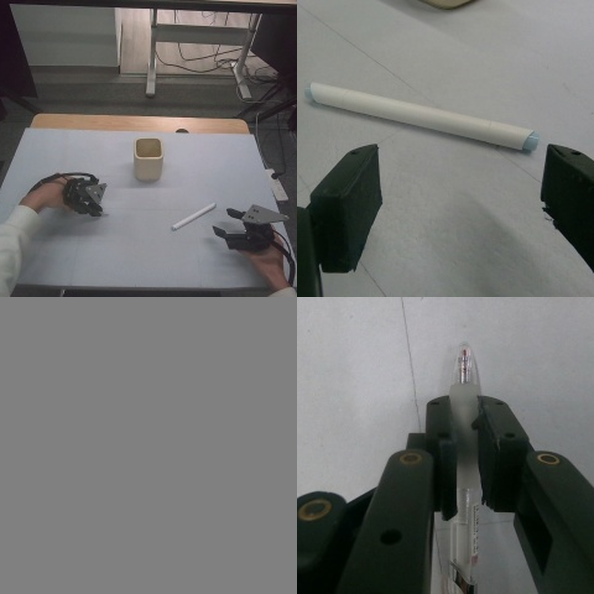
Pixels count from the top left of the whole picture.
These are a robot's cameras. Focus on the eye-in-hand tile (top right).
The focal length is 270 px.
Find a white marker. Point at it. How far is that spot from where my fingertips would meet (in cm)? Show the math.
Where the fingertips would meet: pixel (458, 163), depth ≈ 11.2 cm
White marker: pixel (420, 115), depth ≈ 16.1 cm
Forward = object depth − fingertip depth = 16.1 − 11.2 = 4.9 cm
Right of the fingertips ≈ -1.9 cm
Down from the fingertips ≈ -2.6 cm
Distance = √(forward² + right² + down²) = √(4.9² + (-1.9)² + (-2.6)²) = 5.9 cm
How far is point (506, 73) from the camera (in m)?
0.207
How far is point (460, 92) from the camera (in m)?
0.191
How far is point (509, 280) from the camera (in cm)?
11.4
